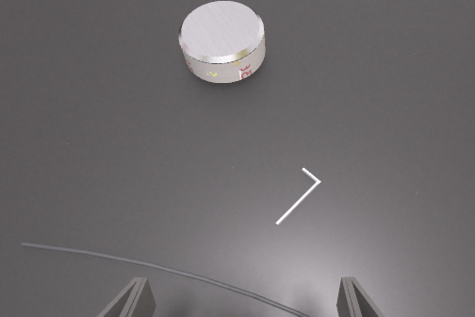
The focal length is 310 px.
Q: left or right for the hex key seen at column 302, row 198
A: Right
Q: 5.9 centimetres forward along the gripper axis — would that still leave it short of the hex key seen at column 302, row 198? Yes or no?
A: Yes
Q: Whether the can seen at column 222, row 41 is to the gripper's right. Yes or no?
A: No
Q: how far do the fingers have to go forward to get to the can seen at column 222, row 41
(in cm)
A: About 24.5 centimetres
